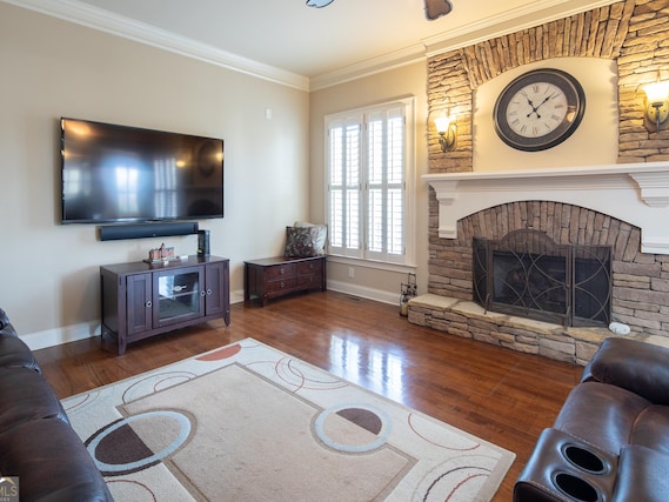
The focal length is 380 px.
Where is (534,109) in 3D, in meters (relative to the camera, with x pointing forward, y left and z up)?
(3.60, -1.84, 1.30)

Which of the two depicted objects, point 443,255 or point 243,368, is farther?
point 443,255

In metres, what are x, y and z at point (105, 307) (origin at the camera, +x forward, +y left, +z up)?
(3.47, 2.13, -0.52)

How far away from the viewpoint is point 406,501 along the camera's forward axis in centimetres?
168

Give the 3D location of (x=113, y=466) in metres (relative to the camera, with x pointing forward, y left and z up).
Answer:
(1.82, 1.08, -1.05)

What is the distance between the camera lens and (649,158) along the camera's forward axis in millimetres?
3071

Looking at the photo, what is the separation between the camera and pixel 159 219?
152 inches

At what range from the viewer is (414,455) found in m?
1.98

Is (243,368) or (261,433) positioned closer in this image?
(261,433)

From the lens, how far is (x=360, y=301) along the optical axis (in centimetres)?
500

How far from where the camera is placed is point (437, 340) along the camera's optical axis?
12.0 ft

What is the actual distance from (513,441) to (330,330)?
2.05 meters

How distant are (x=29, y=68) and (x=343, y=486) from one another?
390 centimetres

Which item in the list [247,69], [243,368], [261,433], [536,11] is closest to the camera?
[261,433]

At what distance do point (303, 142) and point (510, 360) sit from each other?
3936 millimetres

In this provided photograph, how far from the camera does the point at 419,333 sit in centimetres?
386

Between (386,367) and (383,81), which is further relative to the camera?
(383,81)

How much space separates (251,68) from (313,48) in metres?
0.87

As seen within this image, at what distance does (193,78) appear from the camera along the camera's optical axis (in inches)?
166

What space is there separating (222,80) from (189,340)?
9.91ft

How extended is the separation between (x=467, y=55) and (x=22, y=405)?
4.43 m

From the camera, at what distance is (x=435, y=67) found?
13.9ft

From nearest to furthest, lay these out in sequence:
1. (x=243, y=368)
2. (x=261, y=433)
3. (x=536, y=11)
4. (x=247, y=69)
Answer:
1. (x=261, y=433)
2. (x=243, y=368)
3. (x=536, y=11)
4. (x=247, y=69)
